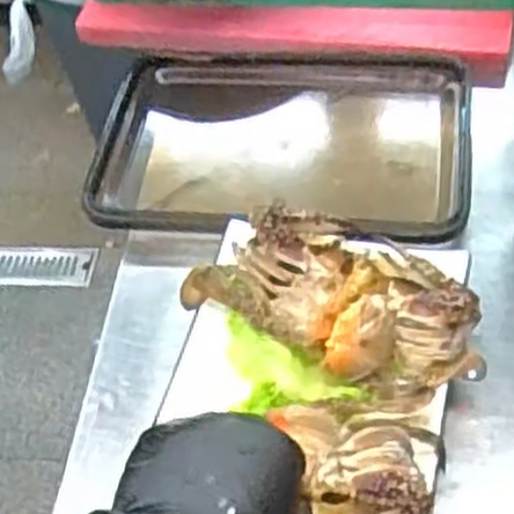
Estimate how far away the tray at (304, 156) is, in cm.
71.5
